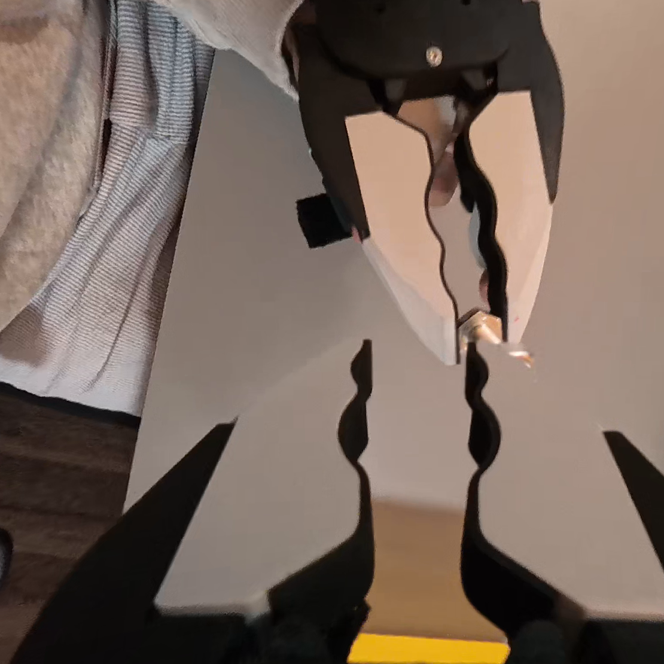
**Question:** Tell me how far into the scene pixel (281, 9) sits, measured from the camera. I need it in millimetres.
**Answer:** Depth: 229mm.

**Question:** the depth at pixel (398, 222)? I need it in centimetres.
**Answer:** Roughly 16.9cm from the viewpoint.

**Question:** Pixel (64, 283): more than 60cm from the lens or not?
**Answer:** No.

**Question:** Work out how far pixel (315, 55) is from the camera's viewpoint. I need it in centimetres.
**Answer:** Roughly 17.4cm.

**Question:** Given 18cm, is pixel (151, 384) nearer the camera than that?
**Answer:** No.

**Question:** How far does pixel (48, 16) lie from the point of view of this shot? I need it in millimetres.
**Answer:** 299mm.

